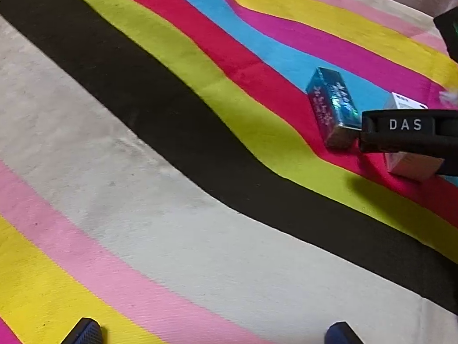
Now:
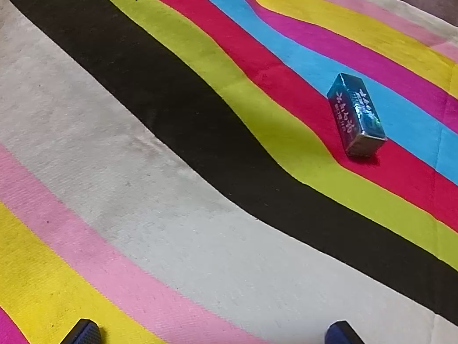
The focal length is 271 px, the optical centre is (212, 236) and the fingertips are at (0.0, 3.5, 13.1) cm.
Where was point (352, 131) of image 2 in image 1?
[330, 123]
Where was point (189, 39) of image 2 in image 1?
[169, 41]
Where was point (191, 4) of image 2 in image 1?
[170, 6]
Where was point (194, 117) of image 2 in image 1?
[174, 117]
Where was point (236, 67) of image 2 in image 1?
[215, 67]
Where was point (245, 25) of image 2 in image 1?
[225, 25]
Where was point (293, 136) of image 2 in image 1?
[274, 132]
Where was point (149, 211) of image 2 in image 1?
[134, 210]
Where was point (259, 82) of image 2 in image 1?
[238, 80]
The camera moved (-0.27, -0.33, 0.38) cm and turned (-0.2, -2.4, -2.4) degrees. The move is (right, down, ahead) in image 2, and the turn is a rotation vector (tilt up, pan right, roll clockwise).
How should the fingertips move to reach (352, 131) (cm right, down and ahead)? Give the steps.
Same point in image 1: (330, 123)
Lens distortion: too large to triangulate
Depth by eye ≈ 17.2 cm
Right of the camera ≈ 10.5 cm
Down from the camera ≈ -7.8 cm
Offset = (right, down, depth) - fingertips = (10.5, -7.8, 17.2) - (0.0, 3.5, 13.1) = (10.5, -11.3, 4.1) cm
Between the fingers? no
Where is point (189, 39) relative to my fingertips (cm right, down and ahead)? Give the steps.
Same point in image 1: (169, 41)
Lens distortion: too large to triangulate
Depth by eye ≈ 15.1 cm
Right of the camera ≈ -1.6 cm
Down from the camera ≈ -13.7 cm
Offset = (right, down, depth) - fingertips = (-1.6, -13.7, 15.1) - (0.0, 3.5, 13.1) = (-1.6, -17.2, 2.0) cm
Between the fingers? no
